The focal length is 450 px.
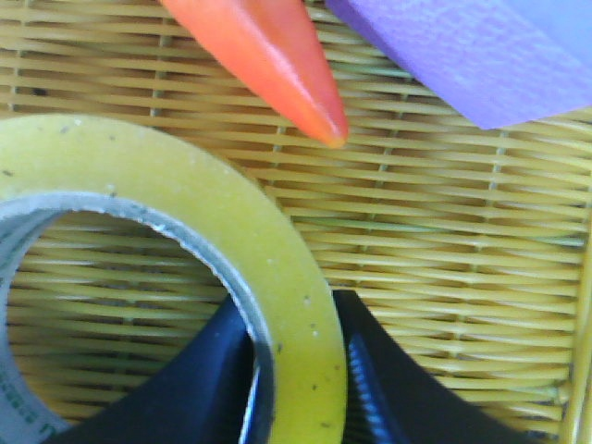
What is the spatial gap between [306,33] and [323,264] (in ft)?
0.22

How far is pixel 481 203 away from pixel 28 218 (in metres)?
0.12

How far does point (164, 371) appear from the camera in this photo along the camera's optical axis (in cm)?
7.8

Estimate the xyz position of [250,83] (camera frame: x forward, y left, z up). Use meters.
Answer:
(0.121, 0.011, 0.034)

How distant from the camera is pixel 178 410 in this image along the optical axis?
0.07 m

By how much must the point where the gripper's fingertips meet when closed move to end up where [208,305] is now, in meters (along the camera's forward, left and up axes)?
(0.024, 0.029, 0.003)

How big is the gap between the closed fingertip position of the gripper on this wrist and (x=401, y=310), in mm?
41

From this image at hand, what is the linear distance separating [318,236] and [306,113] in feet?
0.13

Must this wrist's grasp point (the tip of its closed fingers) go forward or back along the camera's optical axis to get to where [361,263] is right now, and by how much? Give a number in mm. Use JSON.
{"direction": "forward", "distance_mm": 26}

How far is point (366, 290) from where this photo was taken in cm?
14.3

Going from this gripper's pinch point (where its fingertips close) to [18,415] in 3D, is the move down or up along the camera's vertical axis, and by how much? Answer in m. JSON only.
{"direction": "down", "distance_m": 0.023}

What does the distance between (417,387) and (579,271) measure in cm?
10.4

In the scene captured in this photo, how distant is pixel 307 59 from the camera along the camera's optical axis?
0.383 feet

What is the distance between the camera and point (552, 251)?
0.14 meters

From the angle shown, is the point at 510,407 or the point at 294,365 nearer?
the point at 294,365

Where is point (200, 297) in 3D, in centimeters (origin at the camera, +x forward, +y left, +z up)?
(14.0, 2.8, -2.6)

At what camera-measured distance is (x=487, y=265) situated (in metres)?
0.14

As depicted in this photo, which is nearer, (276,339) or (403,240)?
(276,339)

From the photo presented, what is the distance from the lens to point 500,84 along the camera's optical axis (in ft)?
0.34

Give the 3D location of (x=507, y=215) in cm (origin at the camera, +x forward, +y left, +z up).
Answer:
(14.3, -6.7, -0.2)

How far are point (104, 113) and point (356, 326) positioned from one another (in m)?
0.10

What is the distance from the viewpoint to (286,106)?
121 millimetres

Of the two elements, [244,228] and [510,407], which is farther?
[510,407]

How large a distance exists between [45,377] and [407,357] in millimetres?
114

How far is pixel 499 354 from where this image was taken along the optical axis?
144 millimetres
